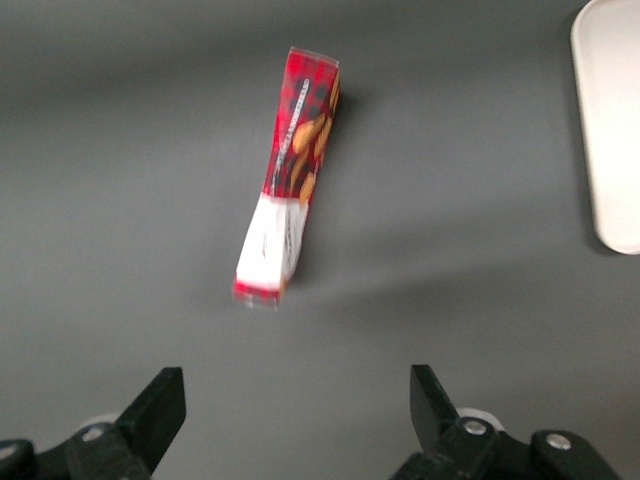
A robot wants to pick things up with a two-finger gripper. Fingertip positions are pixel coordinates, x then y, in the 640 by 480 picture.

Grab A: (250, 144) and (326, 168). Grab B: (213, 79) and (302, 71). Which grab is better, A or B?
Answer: A

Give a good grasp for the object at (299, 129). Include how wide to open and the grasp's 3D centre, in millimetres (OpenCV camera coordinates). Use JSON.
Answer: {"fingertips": [[247, 171], [317, 189]], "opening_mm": 64, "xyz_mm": [-36, -57, 342]}

